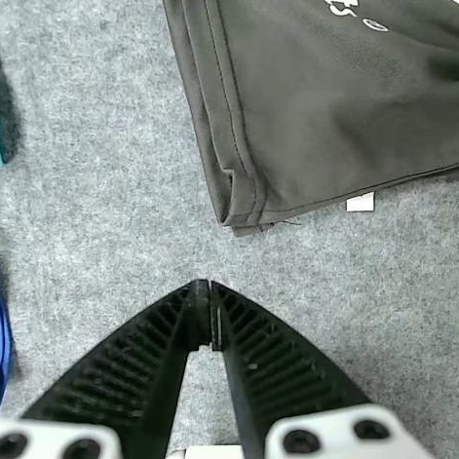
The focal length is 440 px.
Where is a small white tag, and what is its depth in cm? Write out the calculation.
Pixel: (361, 202)
Opposite edges: (346, 204), (373, 201)
Size in the image = sqrt((373 - 346)^2 + (204 - 201)^2) = 27 px
Real size: about 1.4 cm
Distance = focal length * real size / size in the image = 440 * 1.4 / 27 = 22.8 cm
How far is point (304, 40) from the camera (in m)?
0.213
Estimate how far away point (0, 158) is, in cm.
21.4
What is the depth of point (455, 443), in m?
0.242
